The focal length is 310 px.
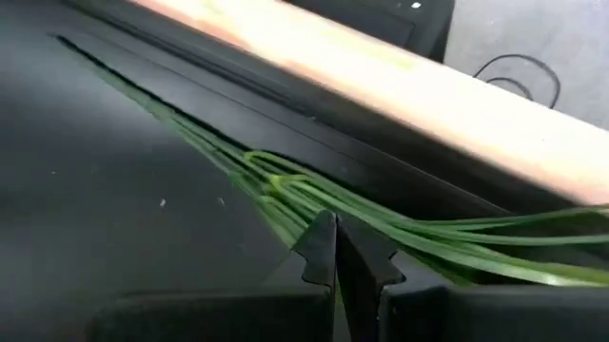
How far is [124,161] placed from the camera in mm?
167

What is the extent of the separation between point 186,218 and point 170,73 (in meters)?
0.07

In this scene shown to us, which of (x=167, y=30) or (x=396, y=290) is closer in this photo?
(x=396, y=290)

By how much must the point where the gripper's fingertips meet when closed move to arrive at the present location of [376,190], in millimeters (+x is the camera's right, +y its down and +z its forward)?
(17, -10, 18)

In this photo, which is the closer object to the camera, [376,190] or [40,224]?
[376,190]

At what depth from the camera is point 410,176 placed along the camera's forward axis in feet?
0.40

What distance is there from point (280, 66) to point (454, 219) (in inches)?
3.70

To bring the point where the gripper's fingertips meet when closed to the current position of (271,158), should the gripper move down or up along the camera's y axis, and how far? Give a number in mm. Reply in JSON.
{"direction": "up", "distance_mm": 24}

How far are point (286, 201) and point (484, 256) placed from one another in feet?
0.26

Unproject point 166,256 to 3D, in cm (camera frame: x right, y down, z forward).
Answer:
(-7.8, 4.6, 16.6)

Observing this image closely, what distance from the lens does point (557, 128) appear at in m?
0.11

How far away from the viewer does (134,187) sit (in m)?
0.17

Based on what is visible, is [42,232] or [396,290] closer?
[396,290]

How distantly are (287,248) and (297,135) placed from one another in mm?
53

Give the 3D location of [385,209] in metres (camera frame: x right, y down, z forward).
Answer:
(0.030, 0.015, 0.124)

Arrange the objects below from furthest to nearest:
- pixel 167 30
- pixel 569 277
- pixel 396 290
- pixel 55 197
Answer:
1. pixel 55 197
2. pixel 167 30
3. pixel 569 277
4. pixel 396 290

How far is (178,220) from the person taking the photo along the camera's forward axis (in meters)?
0.16

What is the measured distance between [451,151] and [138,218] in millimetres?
160

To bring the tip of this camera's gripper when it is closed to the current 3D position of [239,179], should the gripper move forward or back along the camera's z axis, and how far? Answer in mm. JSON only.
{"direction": "forward", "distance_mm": 37}

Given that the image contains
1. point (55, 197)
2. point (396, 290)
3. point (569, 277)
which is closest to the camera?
point (396, 290)

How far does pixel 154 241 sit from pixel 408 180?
0.448ft

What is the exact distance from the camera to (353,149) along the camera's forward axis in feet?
0.42

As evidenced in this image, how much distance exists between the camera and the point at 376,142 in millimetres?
124

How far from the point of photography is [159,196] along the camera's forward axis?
16.3 cm

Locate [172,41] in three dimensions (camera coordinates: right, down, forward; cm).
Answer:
(-6.5, -6.2, 14.5)

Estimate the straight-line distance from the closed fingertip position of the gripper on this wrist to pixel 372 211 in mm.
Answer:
21

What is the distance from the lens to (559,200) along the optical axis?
105 mm
